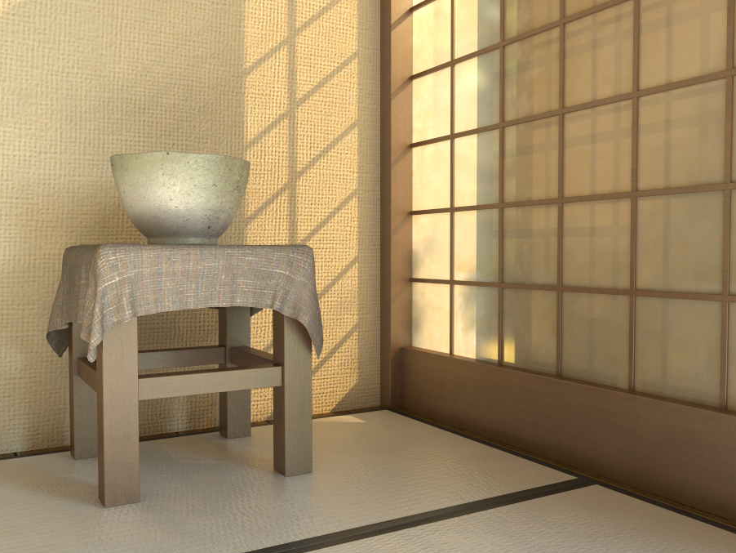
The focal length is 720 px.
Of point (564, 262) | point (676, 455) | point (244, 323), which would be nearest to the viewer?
point (676, 455)

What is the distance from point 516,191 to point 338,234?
2.34 ft

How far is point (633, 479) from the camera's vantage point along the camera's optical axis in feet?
5.86

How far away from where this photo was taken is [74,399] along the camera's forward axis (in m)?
2.00

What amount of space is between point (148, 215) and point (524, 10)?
4.12 feet

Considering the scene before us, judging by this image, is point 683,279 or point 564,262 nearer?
point 683,279

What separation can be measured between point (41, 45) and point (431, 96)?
4.16 ft

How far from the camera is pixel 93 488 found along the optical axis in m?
1.77

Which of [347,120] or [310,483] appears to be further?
[347,120]

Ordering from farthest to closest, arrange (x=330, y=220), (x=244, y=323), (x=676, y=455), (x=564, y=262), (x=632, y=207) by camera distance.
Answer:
(x=330, y=220) → (x=244, y=323) → (x=564, y=262) → (x=632, y=207) → (x=676, y=455)

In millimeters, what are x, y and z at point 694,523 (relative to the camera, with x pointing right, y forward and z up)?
(693, 1524, -523)

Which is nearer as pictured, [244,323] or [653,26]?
[653,26]

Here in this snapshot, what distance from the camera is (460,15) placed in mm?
2435

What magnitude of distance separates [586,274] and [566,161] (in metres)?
0.33

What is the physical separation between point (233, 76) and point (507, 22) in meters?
0.91

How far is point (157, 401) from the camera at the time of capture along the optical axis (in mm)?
2328

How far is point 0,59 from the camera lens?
208cm

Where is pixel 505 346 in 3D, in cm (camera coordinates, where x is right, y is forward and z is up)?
(43, 227, -22)

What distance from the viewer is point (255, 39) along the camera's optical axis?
2460 mm

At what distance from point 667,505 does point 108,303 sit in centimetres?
134

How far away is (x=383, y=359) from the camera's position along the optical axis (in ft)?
8.93

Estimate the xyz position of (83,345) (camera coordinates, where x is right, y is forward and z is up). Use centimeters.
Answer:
(-79, 201, -19)

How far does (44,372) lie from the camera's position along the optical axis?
7.08 feet
